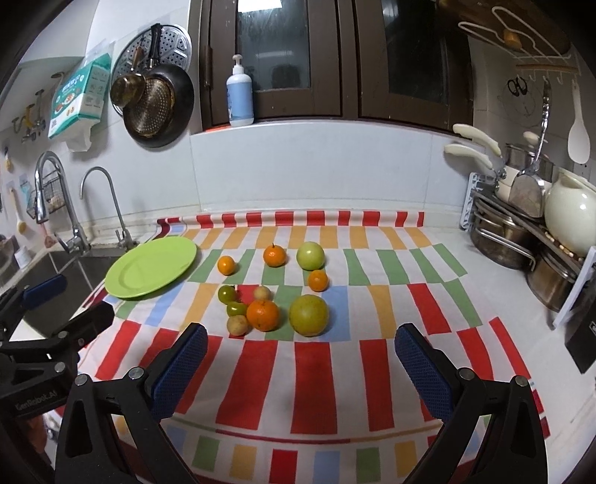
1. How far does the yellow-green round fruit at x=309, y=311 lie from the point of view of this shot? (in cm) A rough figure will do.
I'd estimate 26 centimetres.
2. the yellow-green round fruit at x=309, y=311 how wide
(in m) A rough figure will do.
Just about 0.05 metres.
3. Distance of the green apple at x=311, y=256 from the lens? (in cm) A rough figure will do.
The green apple at x=311, y=256 sits about 38 centimetres away.
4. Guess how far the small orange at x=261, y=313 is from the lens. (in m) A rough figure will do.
Its depth is about 0.27 metres.
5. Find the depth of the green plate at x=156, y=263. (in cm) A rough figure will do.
It's 42 centimetres away.
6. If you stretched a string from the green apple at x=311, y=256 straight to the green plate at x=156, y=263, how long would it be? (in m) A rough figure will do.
Around 0.33 metres.
